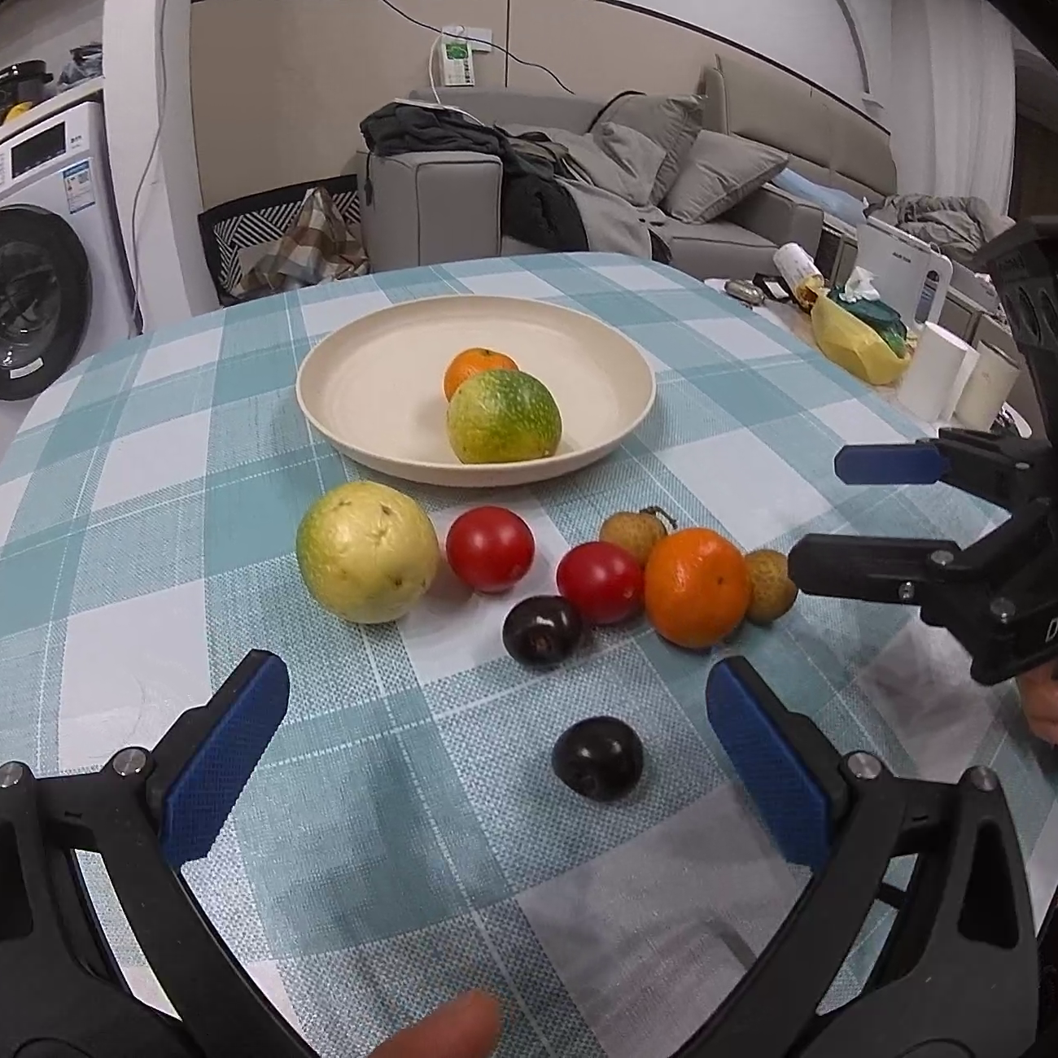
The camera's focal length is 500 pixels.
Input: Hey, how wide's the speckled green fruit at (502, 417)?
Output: ~4.7 centimeters
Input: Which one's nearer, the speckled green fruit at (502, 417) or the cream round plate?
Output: The speckled green fruit
